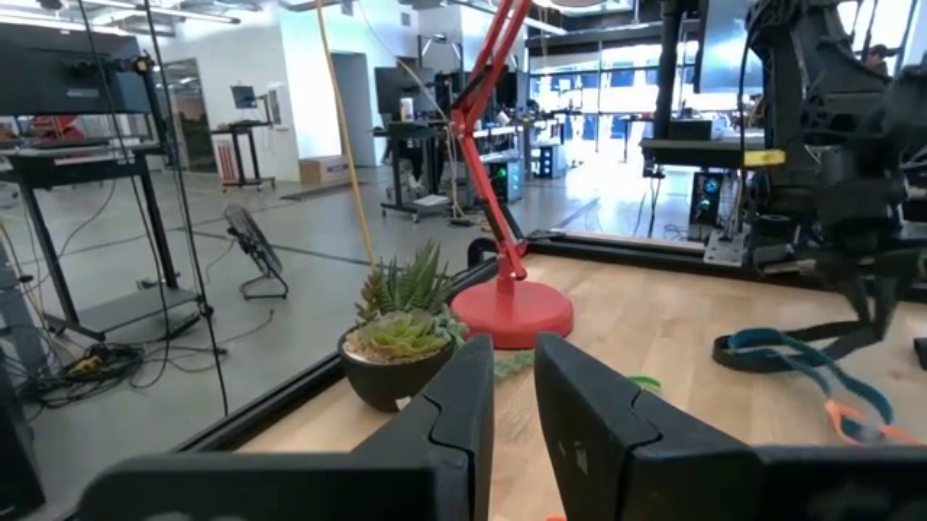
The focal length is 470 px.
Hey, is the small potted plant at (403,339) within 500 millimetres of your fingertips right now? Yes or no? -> Yes.
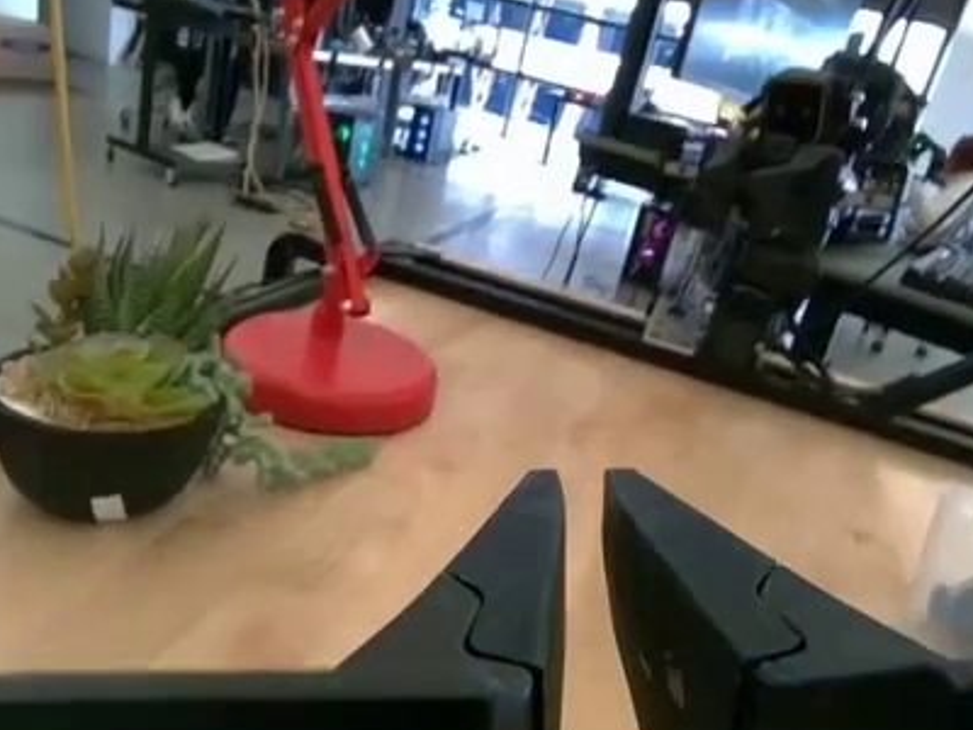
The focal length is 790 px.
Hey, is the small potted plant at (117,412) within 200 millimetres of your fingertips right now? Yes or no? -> No.
